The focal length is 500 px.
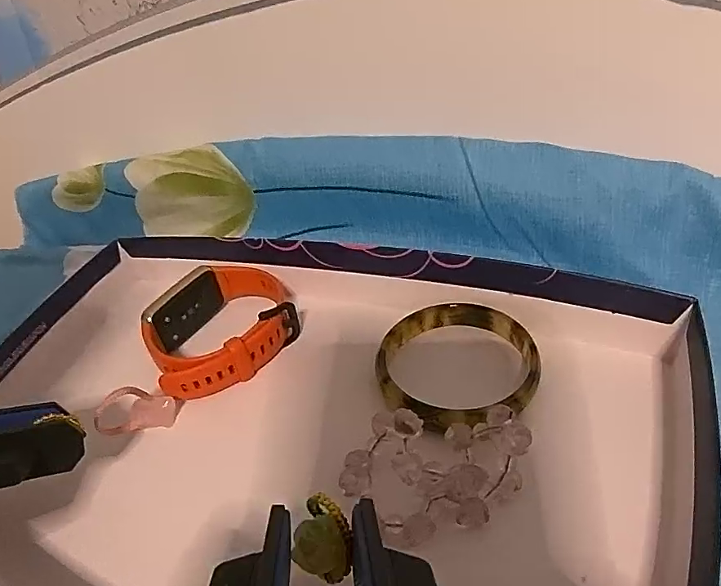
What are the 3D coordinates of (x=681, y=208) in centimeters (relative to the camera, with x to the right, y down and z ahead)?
(16.0, -5.0, 21.3)

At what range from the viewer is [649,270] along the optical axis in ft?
0.751

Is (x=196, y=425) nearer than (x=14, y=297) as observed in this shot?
Yes

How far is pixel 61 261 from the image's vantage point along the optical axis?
339 mm

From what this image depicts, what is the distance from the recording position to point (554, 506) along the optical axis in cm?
13.4

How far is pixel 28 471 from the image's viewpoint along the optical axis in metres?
0.126

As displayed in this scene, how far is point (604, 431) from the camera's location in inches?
6.02

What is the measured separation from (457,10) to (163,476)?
0.256m

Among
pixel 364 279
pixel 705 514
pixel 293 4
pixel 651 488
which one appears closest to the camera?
pixel 705 514

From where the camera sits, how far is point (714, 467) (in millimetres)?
105

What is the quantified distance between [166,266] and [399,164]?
141 millimetres

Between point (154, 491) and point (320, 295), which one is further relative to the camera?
point (320, 295)

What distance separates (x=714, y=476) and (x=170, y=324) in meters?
0.216

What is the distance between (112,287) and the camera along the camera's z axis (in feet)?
0.888

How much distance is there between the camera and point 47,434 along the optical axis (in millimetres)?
134

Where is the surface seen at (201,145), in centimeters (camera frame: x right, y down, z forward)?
(-11.3, -11.3, 34.6)

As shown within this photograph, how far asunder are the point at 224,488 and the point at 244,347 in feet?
0.187
